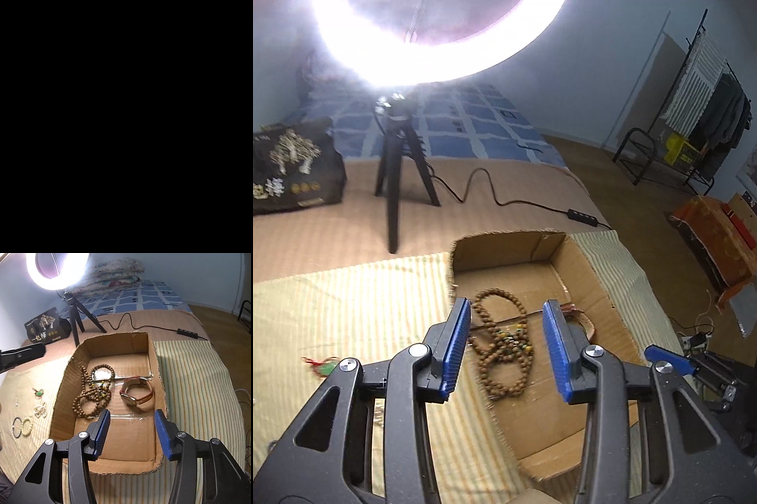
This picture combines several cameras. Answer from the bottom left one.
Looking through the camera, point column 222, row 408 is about 17.5 cm away.
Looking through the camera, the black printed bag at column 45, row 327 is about 39.1 cm away.
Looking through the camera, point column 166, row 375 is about 24.0 cm away.
